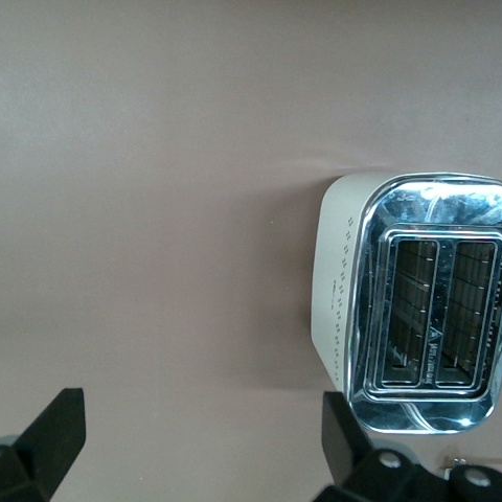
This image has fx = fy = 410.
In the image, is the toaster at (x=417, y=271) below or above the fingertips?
above
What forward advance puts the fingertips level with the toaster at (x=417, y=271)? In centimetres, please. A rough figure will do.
22
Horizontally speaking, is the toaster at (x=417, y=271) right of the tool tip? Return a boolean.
true
